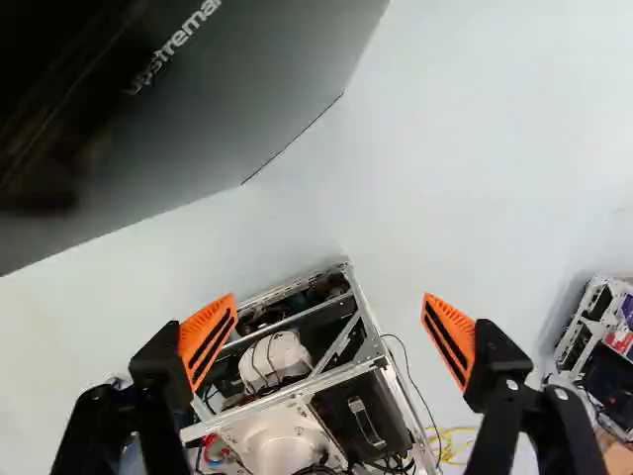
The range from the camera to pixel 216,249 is 91.3 cm.
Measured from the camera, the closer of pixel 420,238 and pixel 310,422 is pixel 310,422.
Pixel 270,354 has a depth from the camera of 57.5 cm.
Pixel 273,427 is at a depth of 46.8 cm.
